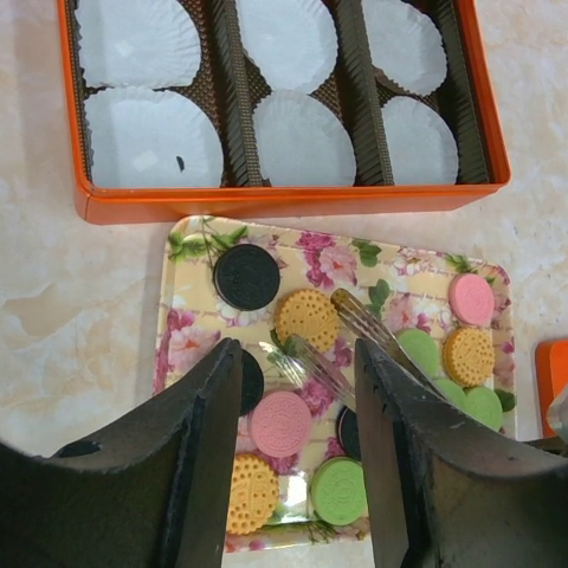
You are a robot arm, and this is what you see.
Query: If the photo were rotated 360 degrees, which side would the floral tray at column 398, row 277 end up on, right or left?
Result: right
Query: In pixel coordinates with the origin at the top-left and y increasing downward, which has the smaller y value: the black cookie at column 245, row 275 or the pink cookie at column 279, row 417?
Result: the black cookie
